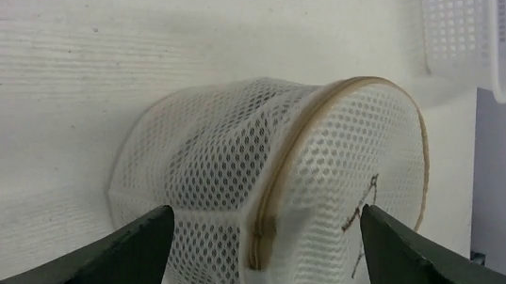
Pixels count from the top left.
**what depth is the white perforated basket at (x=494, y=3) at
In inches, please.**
15.4 in.

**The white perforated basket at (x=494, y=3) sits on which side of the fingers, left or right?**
Right.

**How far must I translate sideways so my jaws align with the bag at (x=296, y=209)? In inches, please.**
Right 0.4 in.

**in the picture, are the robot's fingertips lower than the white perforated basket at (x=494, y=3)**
Yes.

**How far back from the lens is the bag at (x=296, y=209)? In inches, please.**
6.1 in.

